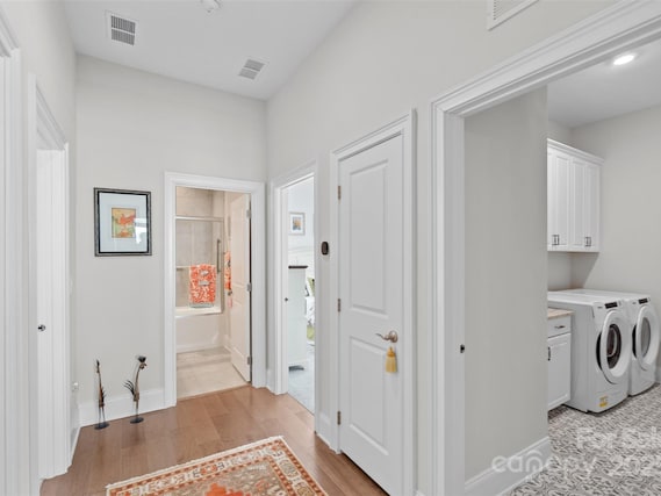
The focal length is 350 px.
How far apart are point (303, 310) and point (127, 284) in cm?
189

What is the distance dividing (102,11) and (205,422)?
10.0 ft

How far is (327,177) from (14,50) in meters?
1.77

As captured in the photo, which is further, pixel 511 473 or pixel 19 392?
pixel 511 473

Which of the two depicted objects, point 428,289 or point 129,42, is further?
point 129,42

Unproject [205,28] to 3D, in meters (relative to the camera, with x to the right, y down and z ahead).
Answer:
(-0.90, -1.57, 2.49)

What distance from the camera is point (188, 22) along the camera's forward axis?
2.43 m

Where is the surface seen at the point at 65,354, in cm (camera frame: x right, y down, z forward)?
(-164, 66, 214)

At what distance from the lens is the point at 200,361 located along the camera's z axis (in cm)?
439

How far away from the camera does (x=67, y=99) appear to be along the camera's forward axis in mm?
2391

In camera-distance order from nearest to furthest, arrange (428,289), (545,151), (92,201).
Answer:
1. (428,289)
2. (545,151)
3. (92,201)

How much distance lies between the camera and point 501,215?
2.00m

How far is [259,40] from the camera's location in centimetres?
263

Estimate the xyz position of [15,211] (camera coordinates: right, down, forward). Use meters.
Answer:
(-1.13, -0.13, 1.24)

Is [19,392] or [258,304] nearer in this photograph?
[19,392]

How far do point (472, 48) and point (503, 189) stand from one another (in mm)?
810

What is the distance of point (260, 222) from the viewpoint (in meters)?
3.56

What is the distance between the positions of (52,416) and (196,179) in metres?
2.07

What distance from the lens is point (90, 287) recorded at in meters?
2.81

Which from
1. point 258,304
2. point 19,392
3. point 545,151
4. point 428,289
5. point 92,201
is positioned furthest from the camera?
point 258,304

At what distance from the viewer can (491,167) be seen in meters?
1.95

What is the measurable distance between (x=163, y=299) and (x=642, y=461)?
148 inches

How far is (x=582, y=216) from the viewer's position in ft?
13.0
